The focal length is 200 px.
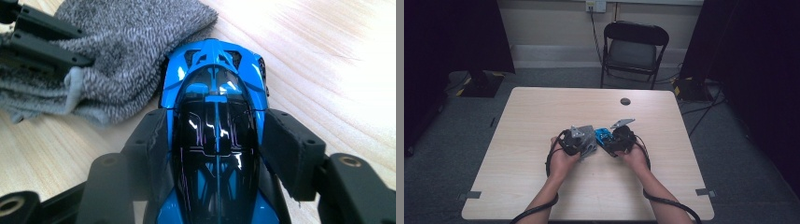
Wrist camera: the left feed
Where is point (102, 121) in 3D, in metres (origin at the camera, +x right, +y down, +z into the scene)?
(-0.058, 0.006, 0.123)

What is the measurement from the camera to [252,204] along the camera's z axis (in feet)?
0.292

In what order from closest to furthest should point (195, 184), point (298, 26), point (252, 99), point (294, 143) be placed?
point (294, 143), point (195, 184), point (252, 99), point (298, 26)

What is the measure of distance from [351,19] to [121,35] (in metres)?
0.196

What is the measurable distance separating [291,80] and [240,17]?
7.6 cm

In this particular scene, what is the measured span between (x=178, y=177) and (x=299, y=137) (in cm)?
5.2

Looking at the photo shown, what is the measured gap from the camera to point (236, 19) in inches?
7.10

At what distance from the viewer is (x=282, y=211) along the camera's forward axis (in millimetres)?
88

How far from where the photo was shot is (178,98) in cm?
11.6

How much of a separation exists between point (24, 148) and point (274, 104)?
6.65 inches

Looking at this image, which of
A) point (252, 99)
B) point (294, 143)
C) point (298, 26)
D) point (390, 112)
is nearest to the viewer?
point (294, 143)

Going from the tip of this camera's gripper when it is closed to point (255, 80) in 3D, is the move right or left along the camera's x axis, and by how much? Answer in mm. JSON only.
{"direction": "right", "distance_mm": 26}

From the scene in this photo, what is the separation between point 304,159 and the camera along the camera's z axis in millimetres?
66

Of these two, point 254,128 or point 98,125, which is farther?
point 98,125

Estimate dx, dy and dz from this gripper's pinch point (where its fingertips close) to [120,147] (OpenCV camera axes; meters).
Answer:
(-0.058, 0.014, 0.017)

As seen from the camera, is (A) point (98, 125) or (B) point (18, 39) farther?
(A) point (98, 125)

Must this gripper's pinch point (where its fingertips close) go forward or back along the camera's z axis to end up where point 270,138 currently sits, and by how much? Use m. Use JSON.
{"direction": "back", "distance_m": 0.027}

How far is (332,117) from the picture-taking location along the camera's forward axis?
0.139 meters

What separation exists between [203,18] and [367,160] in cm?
14.1

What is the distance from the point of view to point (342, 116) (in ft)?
0.455

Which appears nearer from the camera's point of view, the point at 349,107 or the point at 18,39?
the point at 18,39

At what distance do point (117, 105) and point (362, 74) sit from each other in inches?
7.09

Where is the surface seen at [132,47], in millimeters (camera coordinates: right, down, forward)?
(-41, -41, 127)

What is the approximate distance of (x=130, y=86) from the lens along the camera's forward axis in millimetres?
122

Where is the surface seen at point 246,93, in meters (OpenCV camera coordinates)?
(0.029, -0.011, 0.117)

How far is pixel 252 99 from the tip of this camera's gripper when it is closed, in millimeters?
28

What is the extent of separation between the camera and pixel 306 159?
0.216 feet
